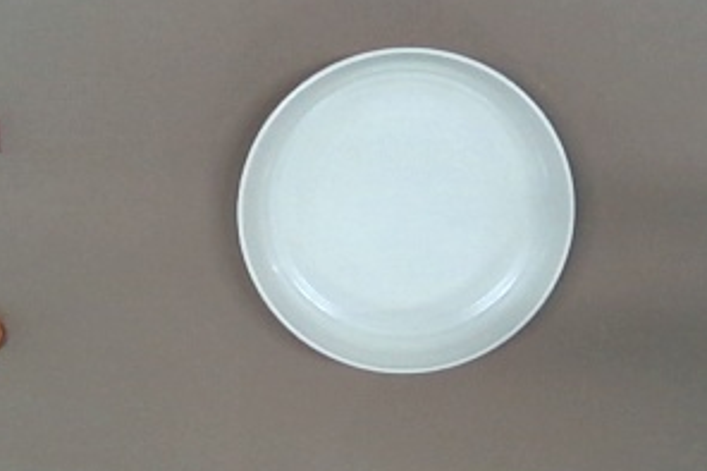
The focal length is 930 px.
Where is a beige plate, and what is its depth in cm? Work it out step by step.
Location: (407, 211)
Endpoints: (237, 211), (576, 211)
Size in the image = 576 − 237 = 339 px
Real size ≈ 20.0 cm
Distance = focal length × real size / size in the image = 930 × 20.0 / 339 = 54.9 cm
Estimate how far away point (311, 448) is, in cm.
60.9
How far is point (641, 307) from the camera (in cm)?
58.3
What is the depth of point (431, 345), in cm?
57.6
